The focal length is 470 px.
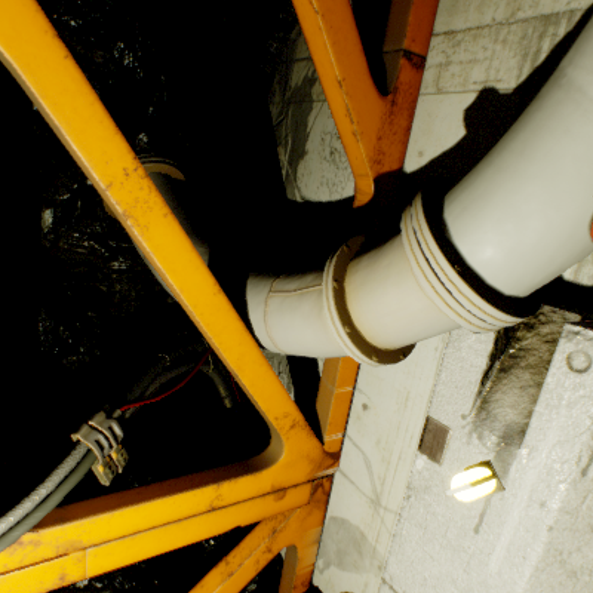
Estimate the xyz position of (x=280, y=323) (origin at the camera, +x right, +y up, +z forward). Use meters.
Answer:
(-0.08, -0.15, 2.40)

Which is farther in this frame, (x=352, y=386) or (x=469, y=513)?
(x=352, y=386)

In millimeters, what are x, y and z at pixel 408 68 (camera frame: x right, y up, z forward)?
(578, 1177, 2662)

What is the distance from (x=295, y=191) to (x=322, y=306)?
1692 millimetres

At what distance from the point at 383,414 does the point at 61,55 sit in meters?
2.45

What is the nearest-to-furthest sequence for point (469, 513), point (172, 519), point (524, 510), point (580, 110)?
point (580, 110) < point (524, 510) < point (469, 513) < point (172, 519)

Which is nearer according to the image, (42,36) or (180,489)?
(42,36)

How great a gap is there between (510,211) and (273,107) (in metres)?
2.73

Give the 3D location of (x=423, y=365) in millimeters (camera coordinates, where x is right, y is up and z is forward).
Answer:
(717, -406, 2727)

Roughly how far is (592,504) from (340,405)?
1635mm

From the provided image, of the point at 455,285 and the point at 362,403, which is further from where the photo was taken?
the point at 362,403

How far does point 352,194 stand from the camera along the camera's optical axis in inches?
125

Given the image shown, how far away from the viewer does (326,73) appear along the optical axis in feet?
8.11

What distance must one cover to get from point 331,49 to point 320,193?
3.80ft

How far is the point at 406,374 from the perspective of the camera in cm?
282

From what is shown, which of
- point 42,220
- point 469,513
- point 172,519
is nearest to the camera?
point 469,513

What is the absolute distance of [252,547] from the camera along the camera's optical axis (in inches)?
122

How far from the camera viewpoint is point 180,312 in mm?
4183

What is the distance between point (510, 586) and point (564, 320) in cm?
108

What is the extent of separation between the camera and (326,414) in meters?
3.13

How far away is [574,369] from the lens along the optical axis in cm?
169

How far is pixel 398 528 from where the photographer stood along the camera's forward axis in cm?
232

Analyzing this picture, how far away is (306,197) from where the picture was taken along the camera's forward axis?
3.57 meters
